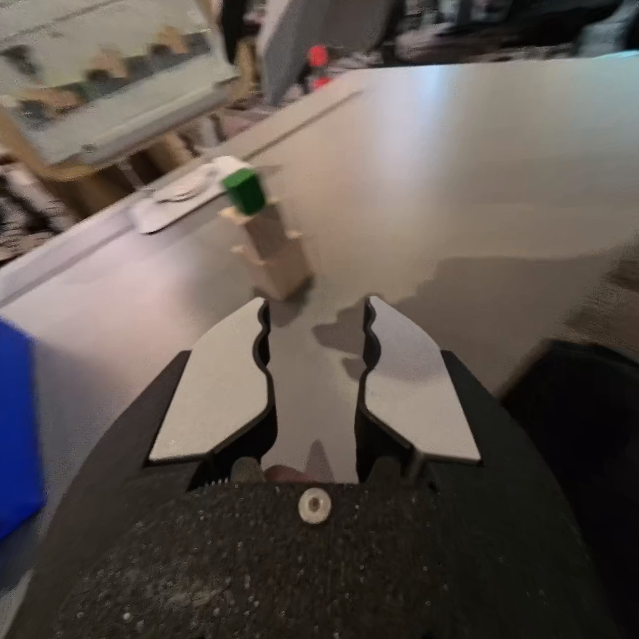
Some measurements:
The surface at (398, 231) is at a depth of 29.7 centimetres.
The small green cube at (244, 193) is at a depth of 20.7 centimetres.
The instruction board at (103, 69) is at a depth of 33.8 centimetres.
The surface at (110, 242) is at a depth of 47.9 centimetres.
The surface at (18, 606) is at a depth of 17.5 centimetres.
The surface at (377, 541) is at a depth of 4.5 centimetres.
